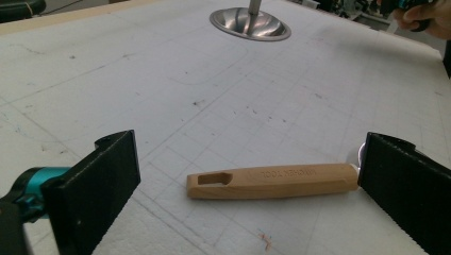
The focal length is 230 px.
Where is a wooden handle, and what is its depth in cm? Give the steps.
Location: (305, 180)
Edges: (271, 167), (273, 197)
Size in pixels = sqrt((273 - 271)^2 + (197 - 167)^2) = 30 px
True size: about 2.0 cm
Depth = focal length * true size / size in pixels = 230 * 2.0 / 30 = 15.3 cm
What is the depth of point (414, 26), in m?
0.369
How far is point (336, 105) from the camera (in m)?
0.261
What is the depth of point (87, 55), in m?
0.259
